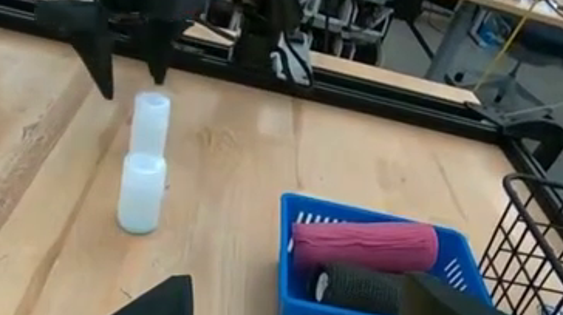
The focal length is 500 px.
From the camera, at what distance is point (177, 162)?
0.488 metres

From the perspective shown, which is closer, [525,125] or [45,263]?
[45,263]

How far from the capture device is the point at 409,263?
1.228 ft

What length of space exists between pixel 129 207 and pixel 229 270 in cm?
9.3

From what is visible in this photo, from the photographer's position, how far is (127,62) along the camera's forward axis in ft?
2.090

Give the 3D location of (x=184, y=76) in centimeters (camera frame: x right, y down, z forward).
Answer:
(-12.5, -10.3, 64.6)

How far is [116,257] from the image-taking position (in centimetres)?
36.7

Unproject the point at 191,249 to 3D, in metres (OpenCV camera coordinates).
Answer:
(-0.073, 0.075, 0.395)

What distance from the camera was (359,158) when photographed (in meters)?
0.592

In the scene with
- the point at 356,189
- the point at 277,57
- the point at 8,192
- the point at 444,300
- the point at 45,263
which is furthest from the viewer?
the point at 277,57

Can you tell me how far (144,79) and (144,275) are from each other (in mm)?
317

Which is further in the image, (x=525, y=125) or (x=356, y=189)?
(x=525, y=125)

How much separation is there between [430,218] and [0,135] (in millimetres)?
432

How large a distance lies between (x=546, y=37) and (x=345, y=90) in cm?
262.0

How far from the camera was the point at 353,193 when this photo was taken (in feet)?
1.728

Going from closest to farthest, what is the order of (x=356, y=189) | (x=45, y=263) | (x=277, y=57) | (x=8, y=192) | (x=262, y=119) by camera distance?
(x=45, y=263), (x=8, y=192), (x=356, y=189), (x=262, y=119), (x=277, y=57)

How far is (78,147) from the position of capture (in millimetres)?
467

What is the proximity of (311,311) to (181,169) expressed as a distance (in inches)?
9.03

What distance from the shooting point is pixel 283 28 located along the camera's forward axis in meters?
0.636

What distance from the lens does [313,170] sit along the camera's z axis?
0.543 m

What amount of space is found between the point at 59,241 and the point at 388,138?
42.9 centimetres

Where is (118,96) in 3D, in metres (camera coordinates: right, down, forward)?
(-0.185, -0.068, 0.563)
